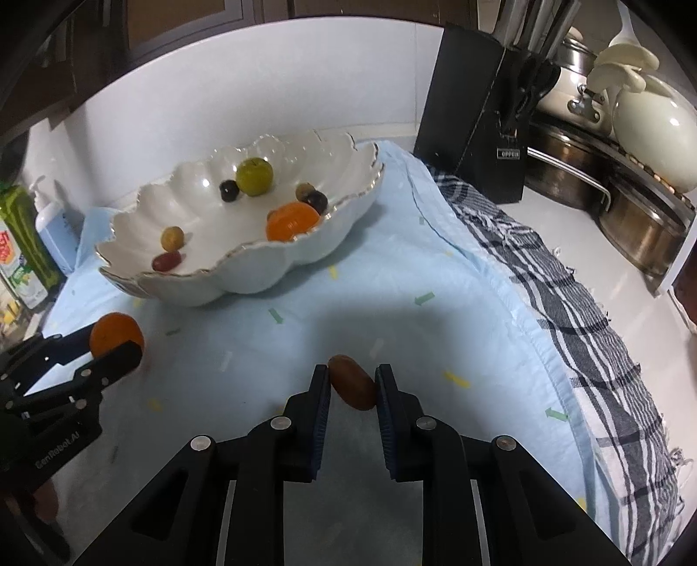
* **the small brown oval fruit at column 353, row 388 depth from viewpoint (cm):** 11.7
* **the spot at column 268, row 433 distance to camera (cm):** 6.9
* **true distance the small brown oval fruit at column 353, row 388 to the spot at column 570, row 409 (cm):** 12.8
